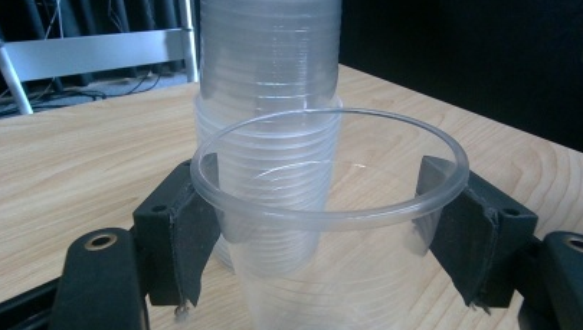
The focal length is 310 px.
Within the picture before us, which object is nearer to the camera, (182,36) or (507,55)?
(507,55)

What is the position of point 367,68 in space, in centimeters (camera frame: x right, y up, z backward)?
(34.2, 43.2, -140.6)

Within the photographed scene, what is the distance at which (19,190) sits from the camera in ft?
0.719

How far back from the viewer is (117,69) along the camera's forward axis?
1903 mm

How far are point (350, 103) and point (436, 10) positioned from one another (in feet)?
3.171

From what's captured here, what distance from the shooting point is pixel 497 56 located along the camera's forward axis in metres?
1.015

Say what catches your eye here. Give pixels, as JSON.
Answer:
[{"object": "single clear cup", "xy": [328, 281]}]

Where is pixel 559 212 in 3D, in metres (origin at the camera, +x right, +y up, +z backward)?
(0.209, -0.037, -0.243)

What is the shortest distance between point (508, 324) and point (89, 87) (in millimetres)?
2166

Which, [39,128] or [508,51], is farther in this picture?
[508,51]

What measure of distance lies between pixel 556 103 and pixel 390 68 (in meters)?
0.581

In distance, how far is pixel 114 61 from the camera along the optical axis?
144.8 centimetres

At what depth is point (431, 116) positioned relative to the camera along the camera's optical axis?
15.05 inches

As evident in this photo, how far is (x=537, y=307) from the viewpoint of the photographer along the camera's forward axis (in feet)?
0.214

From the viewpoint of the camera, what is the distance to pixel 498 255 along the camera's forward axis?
0.231 feet

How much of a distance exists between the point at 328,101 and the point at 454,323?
133 mm

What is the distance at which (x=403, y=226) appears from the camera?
2.66 inches

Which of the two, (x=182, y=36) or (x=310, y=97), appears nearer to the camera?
(x=310, y=97)
